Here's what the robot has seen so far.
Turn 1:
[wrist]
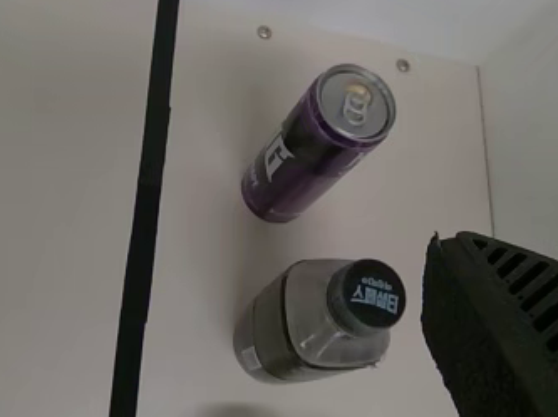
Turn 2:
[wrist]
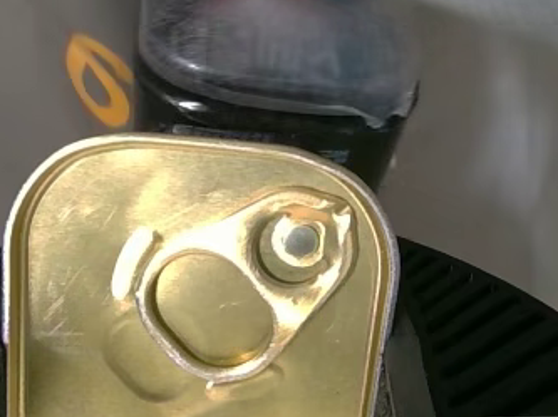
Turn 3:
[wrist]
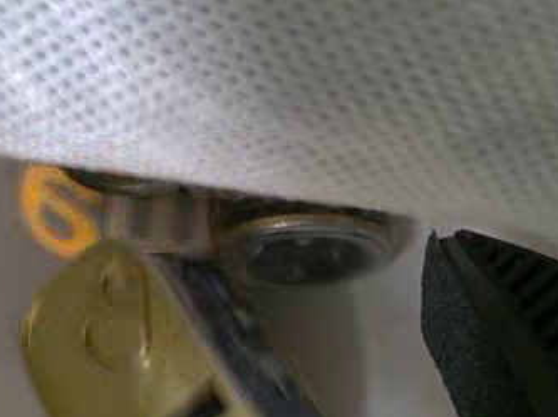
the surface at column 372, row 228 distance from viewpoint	20.7 centimetres.
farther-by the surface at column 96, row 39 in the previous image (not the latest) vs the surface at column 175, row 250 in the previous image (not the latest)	18.8 centimetres.
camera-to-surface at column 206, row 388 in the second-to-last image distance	9.6 centimetres.
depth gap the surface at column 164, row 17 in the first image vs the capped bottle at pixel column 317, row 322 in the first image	19.8 centimetres.
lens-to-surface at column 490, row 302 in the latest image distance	9.4 centimetres.
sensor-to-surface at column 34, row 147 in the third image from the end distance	48.4 centimetres.
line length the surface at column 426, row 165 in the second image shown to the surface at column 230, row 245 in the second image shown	19.4 centimetres.
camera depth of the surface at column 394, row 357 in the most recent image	23.9 centimetres.
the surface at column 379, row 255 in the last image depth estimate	23.2 centimetres.
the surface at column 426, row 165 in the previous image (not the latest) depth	27.3 centimetres.
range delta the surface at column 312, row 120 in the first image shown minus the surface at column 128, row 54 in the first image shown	-13.4 centimetres.
